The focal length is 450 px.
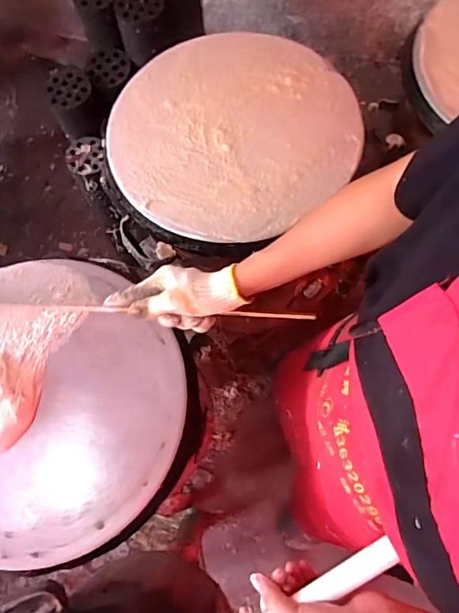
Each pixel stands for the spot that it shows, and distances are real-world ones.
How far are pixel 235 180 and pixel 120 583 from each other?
676 mm

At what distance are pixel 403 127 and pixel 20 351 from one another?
2.473 ft

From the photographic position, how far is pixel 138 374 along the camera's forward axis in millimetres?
585

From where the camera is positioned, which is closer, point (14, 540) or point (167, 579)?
point (14, 540)

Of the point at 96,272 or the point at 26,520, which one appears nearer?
the point at 26,520

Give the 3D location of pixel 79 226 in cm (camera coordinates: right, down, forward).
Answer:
(-52.8, -28.0, 159.5)

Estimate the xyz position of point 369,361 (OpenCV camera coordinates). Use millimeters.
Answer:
(106, 42, 343)

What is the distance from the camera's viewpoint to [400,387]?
12.61 inches

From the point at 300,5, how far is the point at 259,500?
58.41 inches

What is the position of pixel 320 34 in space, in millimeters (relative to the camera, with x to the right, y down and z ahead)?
(279, -837, 1397)

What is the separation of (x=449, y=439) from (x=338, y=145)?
507mm

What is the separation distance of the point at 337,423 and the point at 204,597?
55.9cm

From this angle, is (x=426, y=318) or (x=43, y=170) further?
(x=43, y=170)

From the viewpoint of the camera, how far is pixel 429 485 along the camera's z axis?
0.283 meters

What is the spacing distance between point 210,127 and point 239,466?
1.027 m

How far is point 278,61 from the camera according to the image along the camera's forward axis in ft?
2.373

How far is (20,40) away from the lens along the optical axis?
5.745 ft

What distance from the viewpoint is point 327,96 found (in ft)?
2.290

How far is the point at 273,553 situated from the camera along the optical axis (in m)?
1.299

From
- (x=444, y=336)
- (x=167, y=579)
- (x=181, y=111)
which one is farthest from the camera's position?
(x=167, y=579)

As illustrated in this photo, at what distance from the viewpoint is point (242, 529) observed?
4.260ft

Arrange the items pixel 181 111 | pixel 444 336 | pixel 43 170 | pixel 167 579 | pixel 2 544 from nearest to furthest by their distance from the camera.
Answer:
1. pixel 444 336
2. pixel 2 544
3. pixel 181 111
4. pixel 167 579
5. pixel 43 170

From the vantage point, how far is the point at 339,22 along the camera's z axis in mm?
1353
